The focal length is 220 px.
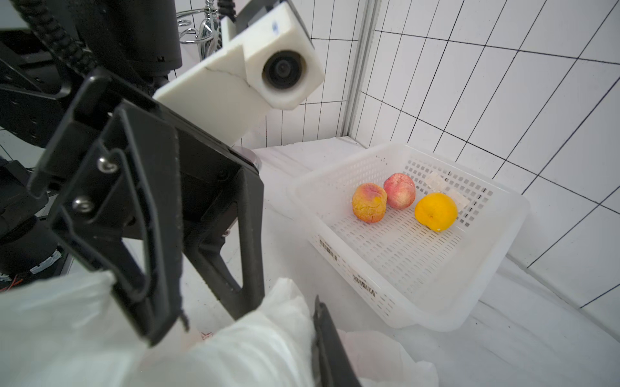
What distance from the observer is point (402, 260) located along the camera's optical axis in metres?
0.39

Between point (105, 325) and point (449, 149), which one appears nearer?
point (105, 325)

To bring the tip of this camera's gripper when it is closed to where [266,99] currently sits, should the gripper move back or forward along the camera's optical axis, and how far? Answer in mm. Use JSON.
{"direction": "forward", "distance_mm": 21}

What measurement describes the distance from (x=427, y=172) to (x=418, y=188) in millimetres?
39

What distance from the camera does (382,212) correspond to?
429mm

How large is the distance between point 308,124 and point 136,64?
2.113 feet

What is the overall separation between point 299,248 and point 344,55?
59.0 cm

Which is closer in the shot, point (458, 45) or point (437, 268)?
point (437, 268)

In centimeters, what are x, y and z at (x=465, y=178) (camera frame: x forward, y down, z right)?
(43.4, -2.7, 32.9)

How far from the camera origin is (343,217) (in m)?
0.46

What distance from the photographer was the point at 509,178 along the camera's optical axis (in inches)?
16.65

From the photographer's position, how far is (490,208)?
0.40 meters

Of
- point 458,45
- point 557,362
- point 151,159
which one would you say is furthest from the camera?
point 458,45

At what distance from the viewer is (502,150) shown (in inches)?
16.72

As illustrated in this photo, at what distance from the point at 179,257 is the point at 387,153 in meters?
0.51

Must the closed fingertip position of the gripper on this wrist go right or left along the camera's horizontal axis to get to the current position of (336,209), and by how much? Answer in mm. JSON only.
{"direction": "right", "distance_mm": 71}

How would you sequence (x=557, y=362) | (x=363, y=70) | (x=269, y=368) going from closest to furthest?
(x=269, y=368) → (x=557, y=362) → (x=363, y=70)

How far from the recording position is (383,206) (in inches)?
16.83

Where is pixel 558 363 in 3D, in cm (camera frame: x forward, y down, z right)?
(29.2, 21.4, 34.6)

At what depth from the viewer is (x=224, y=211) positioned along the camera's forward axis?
0.14 meters

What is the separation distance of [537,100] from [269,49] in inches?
20.06

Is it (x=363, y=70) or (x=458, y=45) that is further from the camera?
(x=363, y=70)

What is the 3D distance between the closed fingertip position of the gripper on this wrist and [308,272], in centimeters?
27.9

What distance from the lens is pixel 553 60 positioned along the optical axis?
1.144 ft

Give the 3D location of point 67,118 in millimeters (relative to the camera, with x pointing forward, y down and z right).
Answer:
(93, -30, -100)

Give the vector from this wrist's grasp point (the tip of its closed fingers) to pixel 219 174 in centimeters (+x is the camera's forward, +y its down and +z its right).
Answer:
(3.8, -6.1, -5.2)

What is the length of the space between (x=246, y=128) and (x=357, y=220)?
367 millimetres
